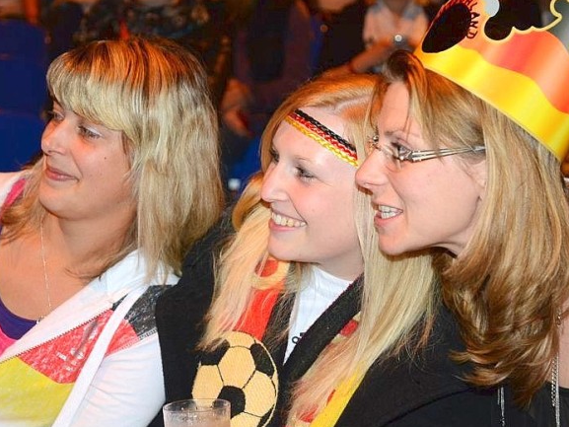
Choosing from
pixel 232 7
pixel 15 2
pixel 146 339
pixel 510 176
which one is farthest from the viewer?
pixel 15 2

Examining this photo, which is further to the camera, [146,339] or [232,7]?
[232,7]

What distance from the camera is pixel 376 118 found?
6.72 feet

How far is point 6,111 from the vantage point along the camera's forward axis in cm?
371

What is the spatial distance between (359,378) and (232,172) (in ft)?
8.24

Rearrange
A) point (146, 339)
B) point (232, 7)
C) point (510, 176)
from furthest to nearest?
point (232, 7), point (146, 339), point (510, 176)

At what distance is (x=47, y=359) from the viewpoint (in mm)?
2274

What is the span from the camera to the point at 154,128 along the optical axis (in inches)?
92.3

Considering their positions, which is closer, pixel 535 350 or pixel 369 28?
pixel 535 350

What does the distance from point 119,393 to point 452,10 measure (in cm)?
107

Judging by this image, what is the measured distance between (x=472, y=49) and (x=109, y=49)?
887 mm

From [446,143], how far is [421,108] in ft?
0.26

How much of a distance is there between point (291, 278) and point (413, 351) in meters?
0.38

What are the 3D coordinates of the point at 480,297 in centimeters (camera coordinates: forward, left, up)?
(198, -38, -16)

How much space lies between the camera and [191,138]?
2.40m

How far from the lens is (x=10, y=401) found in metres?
2.29

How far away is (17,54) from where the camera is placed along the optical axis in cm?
540

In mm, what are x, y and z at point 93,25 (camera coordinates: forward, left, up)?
(4754, 895, 882)

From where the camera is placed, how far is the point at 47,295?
243cm

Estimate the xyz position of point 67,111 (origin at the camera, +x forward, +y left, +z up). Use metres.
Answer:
(2.34, 0.50, 0.23)

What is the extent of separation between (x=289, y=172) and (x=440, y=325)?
1.50 feet

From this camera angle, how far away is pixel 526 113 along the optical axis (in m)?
1.82

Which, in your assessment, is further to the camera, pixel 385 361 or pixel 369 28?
pixel 369 28
